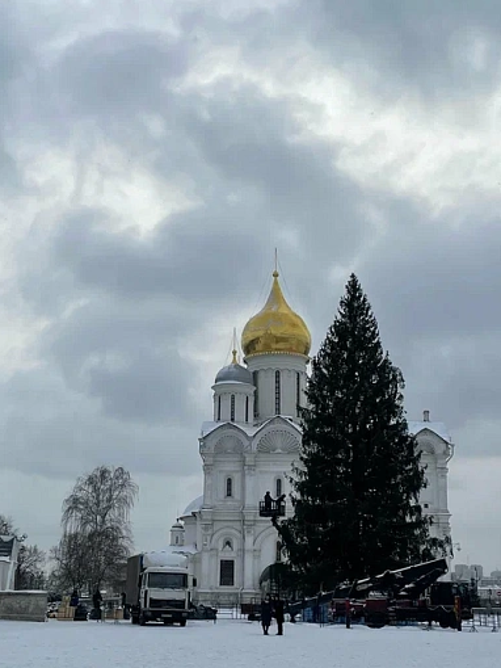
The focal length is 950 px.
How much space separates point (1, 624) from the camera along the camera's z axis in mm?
29125

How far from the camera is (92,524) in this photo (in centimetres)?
6393

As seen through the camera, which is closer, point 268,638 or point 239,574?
point 268,638

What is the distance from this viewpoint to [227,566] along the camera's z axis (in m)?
75.4

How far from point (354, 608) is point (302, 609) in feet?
25.0

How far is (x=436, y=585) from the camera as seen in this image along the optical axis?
40.3 metres

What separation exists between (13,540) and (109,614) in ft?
26.7

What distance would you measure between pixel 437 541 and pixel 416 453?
4124 millimetres

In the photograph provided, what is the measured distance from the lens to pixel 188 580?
125 feet

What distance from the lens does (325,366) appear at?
45.4 meters

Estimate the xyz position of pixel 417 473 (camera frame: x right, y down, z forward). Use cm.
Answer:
(753, 630, 4277)

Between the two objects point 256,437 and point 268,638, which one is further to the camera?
point 256,437

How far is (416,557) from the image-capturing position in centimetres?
4105

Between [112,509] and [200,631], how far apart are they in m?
36.1

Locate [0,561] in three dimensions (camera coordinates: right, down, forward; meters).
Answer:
(-8.73, 7.94, 32.77)

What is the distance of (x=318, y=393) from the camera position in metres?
44.3

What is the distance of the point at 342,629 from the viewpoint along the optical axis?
31.6 m

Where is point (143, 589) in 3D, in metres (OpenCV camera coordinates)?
(-4.14, 9.93, 36.37)

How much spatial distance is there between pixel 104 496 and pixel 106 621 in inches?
975

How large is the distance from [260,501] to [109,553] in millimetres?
17986
